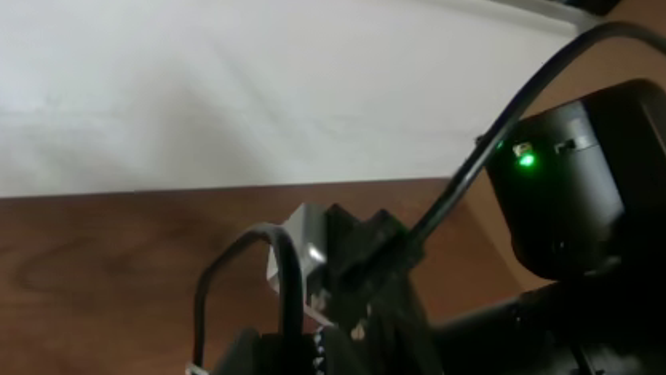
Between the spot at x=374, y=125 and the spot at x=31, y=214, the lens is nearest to the spot at x=31, y=214.
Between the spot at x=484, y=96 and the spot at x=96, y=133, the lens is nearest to the spot at x=96, y=133.
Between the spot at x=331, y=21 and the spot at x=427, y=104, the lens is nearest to the spot at x=331, y=21.
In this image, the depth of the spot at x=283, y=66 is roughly 603 millimeters.
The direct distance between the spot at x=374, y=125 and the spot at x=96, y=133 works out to 403 millimeters.
